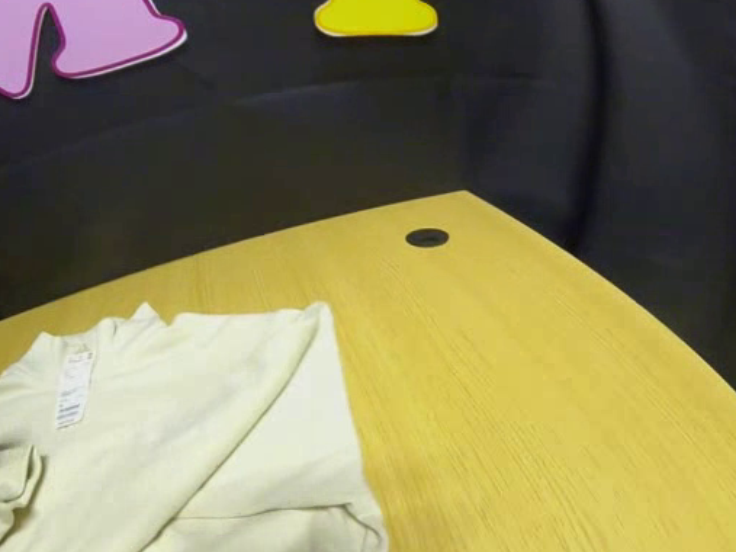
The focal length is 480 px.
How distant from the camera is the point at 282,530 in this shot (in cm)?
24.0

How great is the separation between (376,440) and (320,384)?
0.244 feet

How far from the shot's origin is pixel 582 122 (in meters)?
0.691

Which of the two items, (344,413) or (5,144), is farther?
(5,144)

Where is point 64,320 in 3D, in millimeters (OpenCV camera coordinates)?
(-404, 52, 527)

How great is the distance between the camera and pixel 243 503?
261 mm

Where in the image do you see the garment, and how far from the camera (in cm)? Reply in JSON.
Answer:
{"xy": [183, 478], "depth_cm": 26.6}

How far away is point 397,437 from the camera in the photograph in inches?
12.31

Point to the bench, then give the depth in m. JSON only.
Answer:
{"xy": [561, 420], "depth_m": 0.312}

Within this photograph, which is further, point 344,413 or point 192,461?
point 344,413

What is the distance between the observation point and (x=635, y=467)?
10.39 inches

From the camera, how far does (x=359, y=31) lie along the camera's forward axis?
546mm

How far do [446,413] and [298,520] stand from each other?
142mm

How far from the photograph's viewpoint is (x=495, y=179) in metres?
0.762

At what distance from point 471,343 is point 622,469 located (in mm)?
182

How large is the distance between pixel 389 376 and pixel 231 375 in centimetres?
13.3

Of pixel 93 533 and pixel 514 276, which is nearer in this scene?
pixel 93 533

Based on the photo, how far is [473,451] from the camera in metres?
0.296

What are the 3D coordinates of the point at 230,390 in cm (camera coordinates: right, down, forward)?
(-10.7, 10.1, 34.1)
